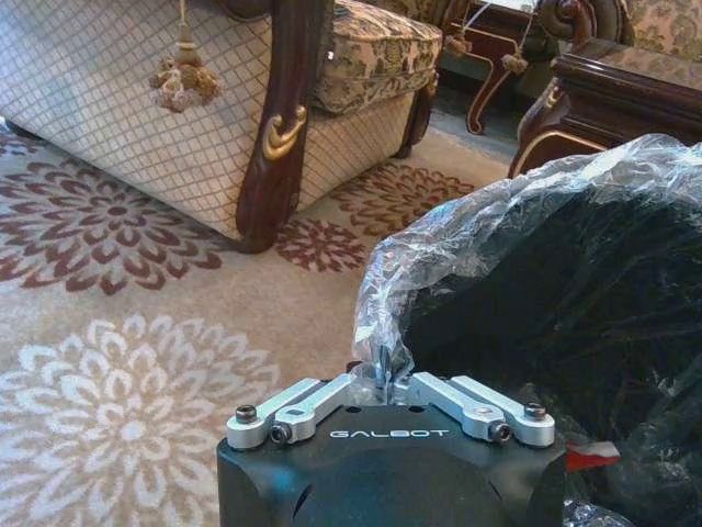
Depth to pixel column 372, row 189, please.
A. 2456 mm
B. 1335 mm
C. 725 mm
B

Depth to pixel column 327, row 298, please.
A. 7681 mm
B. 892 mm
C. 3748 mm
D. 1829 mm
B

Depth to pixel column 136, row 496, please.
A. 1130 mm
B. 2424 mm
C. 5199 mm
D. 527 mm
D

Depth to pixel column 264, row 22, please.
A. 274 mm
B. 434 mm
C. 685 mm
C

